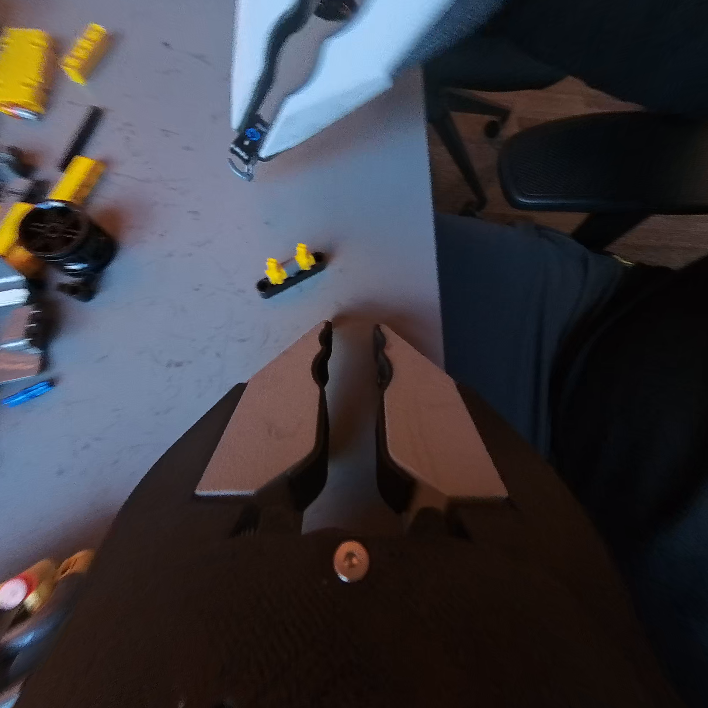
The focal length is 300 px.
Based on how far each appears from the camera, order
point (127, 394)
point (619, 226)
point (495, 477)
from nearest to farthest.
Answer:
point (495, 477) → point (127, 394) → point (619, 226)

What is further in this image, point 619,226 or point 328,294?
point 619,226

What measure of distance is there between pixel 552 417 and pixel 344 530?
190mm

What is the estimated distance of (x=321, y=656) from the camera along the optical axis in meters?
0.040

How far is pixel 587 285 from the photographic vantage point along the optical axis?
267 mm

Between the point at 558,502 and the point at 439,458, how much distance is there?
0.081ft

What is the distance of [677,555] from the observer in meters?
0.153

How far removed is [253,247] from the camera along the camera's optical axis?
165 millimetres

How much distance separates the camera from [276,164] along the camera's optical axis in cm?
17.9

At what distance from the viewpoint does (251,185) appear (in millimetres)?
175

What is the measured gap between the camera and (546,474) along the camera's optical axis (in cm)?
6.8

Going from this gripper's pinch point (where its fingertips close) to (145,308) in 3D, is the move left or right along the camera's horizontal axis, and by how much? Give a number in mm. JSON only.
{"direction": "left", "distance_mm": 106}

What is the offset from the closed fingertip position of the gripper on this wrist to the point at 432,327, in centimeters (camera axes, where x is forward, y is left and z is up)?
(0.9, -4.3, -0.1)

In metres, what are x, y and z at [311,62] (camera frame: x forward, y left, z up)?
(0.202, 0.029, 0.198)

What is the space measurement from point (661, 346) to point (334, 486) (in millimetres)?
221

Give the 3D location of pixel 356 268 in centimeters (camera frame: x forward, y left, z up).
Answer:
(16.6, -0.1, 4.8)

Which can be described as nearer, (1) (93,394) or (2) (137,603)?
(2) (137,603)

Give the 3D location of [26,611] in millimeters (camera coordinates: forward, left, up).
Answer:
(98, 108, -85)

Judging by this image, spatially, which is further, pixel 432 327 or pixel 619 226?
pixel 619 226

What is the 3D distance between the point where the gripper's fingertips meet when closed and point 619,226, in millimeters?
363

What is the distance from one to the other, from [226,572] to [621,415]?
0.239 m

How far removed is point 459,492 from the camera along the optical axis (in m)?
0.064

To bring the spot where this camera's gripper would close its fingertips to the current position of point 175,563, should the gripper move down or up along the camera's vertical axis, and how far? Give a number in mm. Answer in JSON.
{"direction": "down", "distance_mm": 52}

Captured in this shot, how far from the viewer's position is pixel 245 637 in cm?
4.2

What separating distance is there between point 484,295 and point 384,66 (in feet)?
0.620

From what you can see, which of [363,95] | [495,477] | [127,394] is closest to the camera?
[495,477]

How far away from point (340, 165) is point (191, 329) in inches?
5.18
